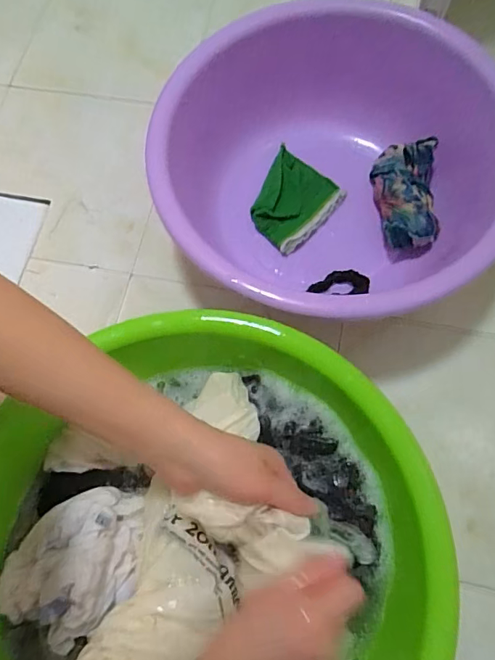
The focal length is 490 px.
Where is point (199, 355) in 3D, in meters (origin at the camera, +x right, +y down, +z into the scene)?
(-0.051, 0.028, 0.525)

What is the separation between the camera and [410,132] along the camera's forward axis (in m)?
0.68

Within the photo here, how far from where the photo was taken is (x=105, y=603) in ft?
1.47

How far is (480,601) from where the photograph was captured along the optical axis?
1.746ft

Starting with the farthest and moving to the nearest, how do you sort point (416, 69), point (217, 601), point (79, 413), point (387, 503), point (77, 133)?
point (77, 133), point (416, 69), point (387, 503), point (217, 601), point (79, 413)

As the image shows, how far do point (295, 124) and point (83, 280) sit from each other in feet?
1.24

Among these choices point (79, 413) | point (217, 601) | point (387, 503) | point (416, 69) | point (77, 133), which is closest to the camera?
point (79, 413)

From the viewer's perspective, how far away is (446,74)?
2.014 feet

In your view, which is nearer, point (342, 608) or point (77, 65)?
point (342, 608)

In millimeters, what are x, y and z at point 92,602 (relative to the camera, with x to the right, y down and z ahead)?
(-139, 245, 437)

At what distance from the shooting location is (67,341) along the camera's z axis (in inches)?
13.94

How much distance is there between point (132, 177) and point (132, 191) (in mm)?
20

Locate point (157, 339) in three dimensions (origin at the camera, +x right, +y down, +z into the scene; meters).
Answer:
(-0.092, 0.009, 0.494)

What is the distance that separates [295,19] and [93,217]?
15.00 inches

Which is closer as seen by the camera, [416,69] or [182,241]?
[182,241]

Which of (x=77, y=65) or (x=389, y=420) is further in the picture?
(x=77, y=65)

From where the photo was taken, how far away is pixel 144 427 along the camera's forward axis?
1.199ft

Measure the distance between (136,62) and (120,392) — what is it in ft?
2.17

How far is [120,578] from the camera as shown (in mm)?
466

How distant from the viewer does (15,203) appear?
0.73 m

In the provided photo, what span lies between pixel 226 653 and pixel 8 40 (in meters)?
0.99

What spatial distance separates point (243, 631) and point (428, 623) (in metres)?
0.15

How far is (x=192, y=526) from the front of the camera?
45.1 cm
